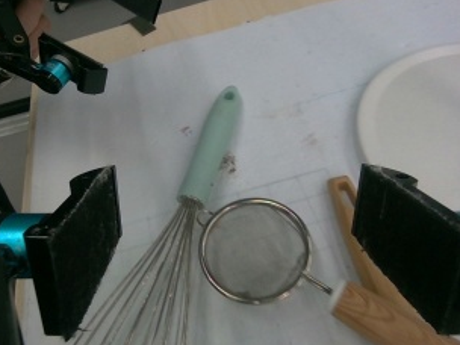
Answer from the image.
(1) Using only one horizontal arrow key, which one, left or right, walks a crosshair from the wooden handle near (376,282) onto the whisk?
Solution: Left
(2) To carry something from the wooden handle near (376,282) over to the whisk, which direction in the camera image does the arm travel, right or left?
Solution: Left
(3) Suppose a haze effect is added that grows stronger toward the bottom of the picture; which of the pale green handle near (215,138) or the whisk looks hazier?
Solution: The whisk
